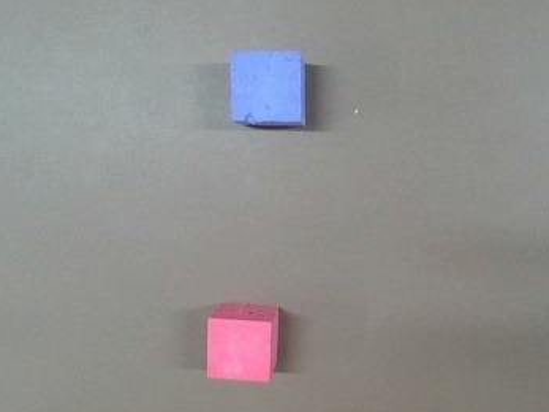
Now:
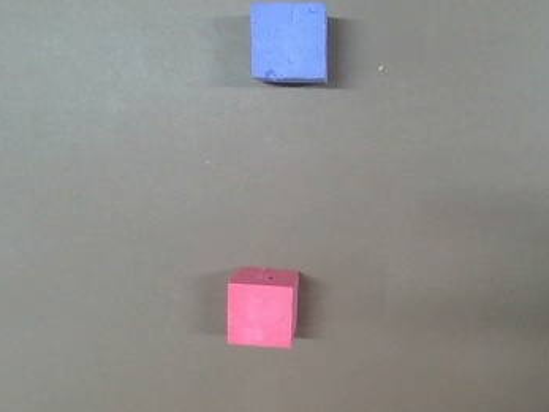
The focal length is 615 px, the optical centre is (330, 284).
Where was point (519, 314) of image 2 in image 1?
[495, 348]
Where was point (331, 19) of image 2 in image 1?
[309, 66]
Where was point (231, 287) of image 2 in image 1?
[211, 322]
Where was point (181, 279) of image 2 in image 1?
[163, 315]
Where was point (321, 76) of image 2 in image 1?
[298, 120]
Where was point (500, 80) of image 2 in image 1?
[471, 122]
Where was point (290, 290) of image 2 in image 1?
[269, 325]
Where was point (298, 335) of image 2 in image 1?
[277, 369]
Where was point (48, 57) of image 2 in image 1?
[38, 102]
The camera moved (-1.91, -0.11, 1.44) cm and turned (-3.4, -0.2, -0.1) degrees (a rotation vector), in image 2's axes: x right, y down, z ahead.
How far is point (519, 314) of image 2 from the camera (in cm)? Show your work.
In image 1: (495, 348)
Lens distortion: small
Without the rotation = (495, 348) rotated by (3.4, 0.2, 0.1) degrees = (496, 312)
Shift in x = 496 - 519 = -23 px
Pixels from centre = 496 - 330 = 166 px
Depth = (focal length * move right - pixels from centre * move ahead) / shift = (615 * (-1.91) - 166 * 1.44) / (-23) = (-1174.65 - 239.04) / (-23) = -1413.69 / (-23) = 61.5 cm
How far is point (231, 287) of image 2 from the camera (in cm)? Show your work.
In image 1: (211, 322)
Lens distortion: small
Without the rotation = (211, 322) rotated by (3.4, 0.2, 0.1) degrees = (213, 285)
Shift in x = 213 - 231 = -18 px
Pixels from centre = 213 - 330 = -117 px
Depth = (focal length * move right - pixels from centre * move ahead) / shift = (615 * (-1.91) - (-117) * 1.44) / (-18) = (-1174.65 - (-168.48)) / (-18) = -1006.17 / (-18) = 55.9 cm
